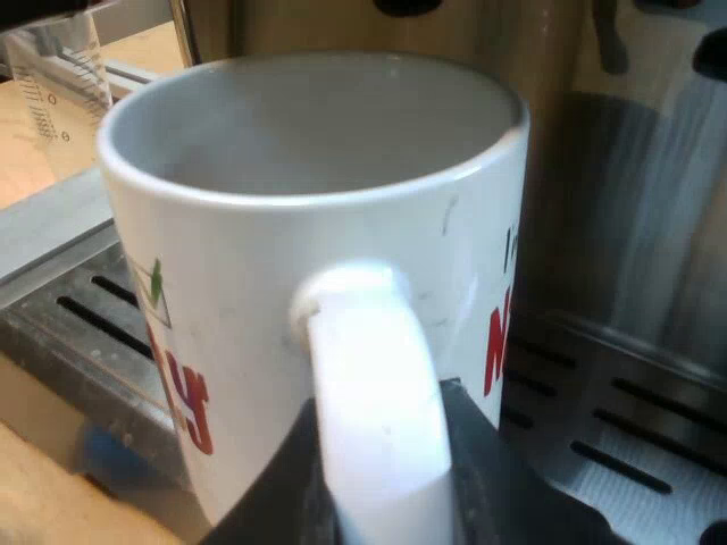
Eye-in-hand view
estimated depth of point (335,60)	163mm.
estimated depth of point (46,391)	242mm.
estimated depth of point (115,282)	274mm.
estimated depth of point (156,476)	219mm.
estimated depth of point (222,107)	162mm.
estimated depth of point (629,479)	197mm.
